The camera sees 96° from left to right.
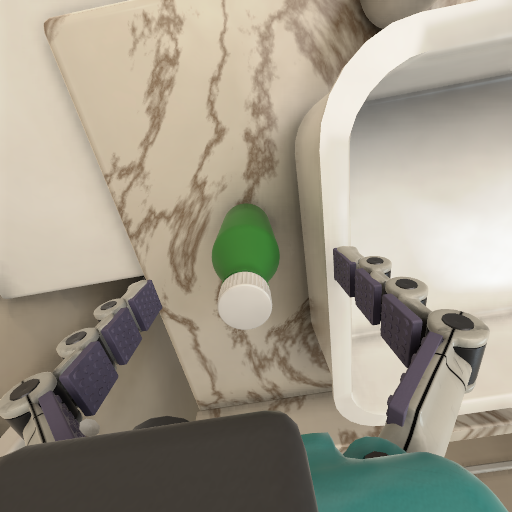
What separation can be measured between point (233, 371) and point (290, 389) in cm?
11.4

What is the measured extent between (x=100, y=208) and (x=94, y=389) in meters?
0.28

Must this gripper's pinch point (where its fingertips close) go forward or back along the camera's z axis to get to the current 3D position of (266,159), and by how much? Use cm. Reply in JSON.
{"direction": "forward", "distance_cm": 11.8}

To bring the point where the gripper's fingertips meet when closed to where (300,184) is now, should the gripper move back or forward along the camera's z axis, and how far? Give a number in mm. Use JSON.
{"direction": "forward", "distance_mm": 110}

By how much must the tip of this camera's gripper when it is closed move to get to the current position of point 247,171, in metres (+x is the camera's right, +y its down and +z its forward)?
(-0.002, -0.116, 0.122)

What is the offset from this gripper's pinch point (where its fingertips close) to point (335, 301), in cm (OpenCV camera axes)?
(7.4, 2.3, 4.2)

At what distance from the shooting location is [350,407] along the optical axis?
0.24m

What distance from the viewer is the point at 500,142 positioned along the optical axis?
25.6 cm

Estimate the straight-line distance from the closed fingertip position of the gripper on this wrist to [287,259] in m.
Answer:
0.18

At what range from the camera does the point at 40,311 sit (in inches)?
15.81

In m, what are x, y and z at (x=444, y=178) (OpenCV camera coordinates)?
(0.223, -0.092, 0.269)

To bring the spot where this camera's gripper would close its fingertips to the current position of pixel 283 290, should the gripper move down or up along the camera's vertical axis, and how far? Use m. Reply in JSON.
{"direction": "down", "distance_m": 0.036}

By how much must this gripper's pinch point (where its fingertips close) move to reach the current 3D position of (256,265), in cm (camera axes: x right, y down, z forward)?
(0.8, -0.8, 0.9)

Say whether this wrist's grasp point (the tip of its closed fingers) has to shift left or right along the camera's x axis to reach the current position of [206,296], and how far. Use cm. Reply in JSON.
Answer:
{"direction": "left", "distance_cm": 6.5}

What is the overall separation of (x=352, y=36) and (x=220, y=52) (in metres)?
0.13

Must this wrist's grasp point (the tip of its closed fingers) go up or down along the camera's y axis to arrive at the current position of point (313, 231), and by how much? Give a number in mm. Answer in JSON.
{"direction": "up", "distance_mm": 40}

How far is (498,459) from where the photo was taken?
135.7cm

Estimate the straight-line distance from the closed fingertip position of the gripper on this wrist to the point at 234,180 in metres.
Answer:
0.17

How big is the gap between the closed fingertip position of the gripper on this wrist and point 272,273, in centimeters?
4.0

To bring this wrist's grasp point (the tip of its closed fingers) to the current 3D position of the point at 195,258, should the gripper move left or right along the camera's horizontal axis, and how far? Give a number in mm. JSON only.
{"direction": "left", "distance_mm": 75}
